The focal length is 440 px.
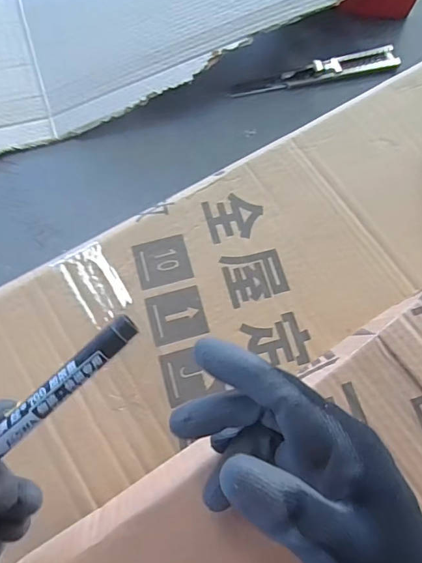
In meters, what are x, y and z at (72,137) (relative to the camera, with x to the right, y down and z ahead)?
(-0.150, -0.155, 0.488)

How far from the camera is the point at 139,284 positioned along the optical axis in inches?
14.14

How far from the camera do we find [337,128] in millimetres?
420

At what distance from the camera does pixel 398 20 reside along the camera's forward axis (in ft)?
1.93

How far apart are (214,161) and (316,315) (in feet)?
0.72

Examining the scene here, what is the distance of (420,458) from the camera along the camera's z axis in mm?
257

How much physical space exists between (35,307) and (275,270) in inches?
7.73

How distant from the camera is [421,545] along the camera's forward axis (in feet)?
0.61

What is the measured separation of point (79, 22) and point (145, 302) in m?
0.38

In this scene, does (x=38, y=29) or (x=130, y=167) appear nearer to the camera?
(x=130, y=167)

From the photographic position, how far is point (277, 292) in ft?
1.19

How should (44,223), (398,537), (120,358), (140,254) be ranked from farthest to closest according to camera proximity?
(44,223)
(140,254)
(120,358)
(398,537)

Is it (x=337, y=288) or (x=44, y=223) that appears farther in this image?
(x=44, y=223)

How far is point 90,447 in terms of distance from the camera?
12.31 inches

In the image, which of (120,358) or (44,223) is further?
(44,223)

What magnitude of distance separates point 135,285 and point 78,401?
100 millimetres

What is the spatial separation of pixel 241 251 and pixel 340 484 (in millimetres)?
221

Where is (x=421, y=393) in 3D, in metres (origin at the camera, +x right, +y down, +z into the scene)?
(0.131, 0.070, 0.270)

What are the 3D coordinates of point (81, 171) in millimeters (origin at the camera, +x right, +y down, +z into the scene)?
(-138, -116, 476)

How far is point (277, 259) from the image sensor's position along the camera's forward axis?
0.37 meters

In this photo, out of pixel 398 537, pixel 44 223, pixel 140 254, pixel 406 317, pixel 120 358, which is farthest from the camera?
pixel 44 223

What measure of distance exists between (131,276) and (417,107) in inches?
12.60

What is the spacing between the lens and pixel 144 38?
1.682 ft
